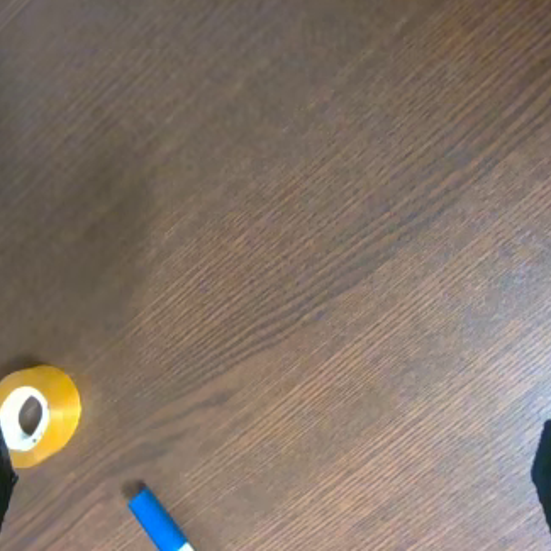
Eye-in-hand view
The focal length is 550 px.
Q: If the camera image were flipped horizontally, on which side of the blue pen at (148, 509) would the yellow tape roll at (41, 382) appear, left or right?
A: right
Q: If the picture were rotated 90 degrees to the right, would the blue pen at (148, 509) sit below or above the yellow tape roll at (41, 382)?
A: below
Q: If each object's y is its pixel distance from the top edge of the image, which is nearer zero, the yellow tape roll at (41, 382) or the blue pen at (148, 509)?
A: the yellow tape roll
